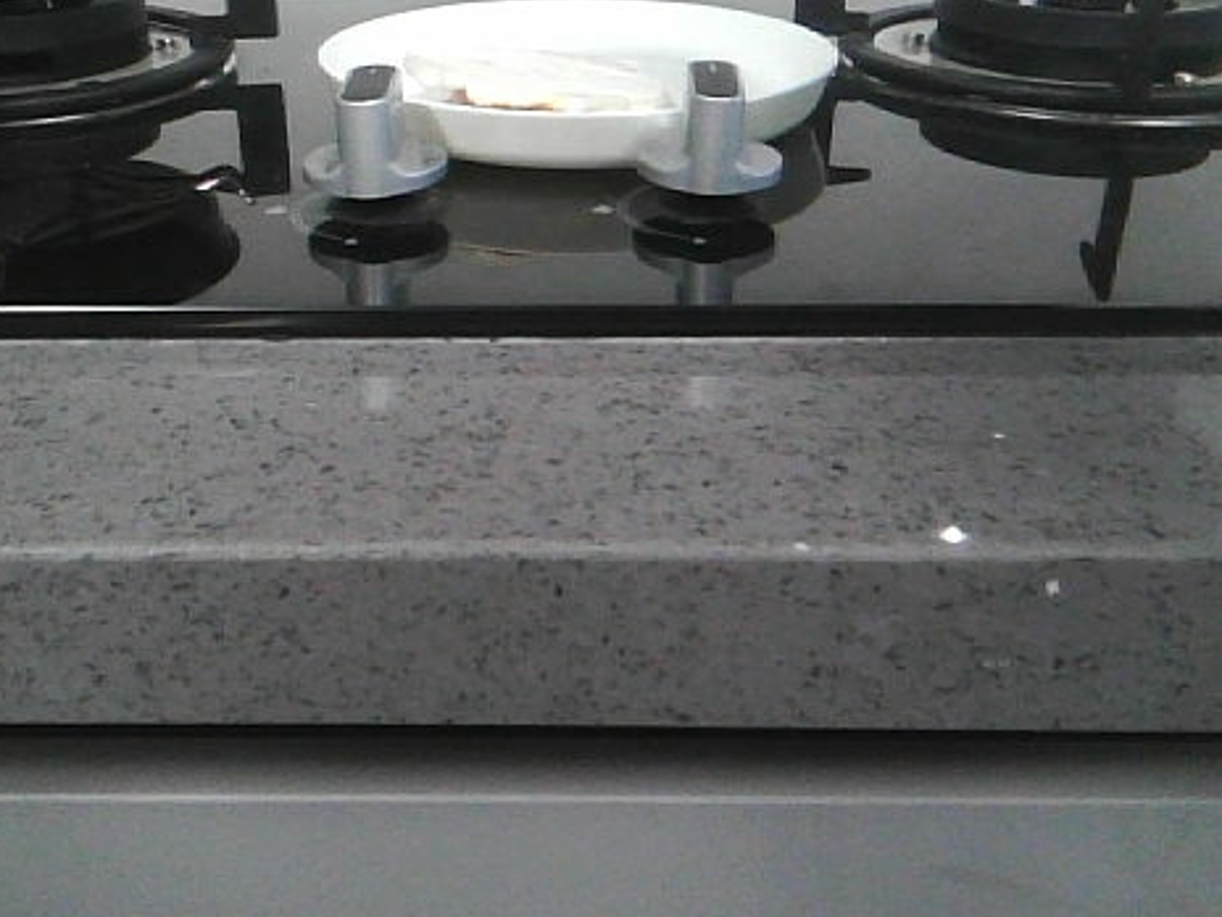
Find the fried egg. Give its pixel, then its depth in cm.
(470, 77), 39.1 cm
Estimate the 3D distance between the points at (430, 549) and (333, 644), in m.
0.03
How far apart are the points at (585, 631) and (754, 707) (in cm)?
3.6
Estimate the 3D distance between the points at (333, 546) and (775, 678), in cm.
8.5
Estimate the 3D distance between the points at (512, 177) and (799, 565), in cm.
19.9
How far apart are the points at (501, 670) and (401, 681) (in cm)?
1.9
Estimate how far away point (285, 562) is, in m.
0.23
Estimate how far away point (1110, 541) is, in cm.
23.1
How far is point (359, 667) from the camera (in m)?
0.24
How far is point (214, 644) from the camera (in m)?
0.24
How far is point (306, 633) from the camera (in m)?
0.24
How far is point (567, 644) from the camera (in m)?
0.24
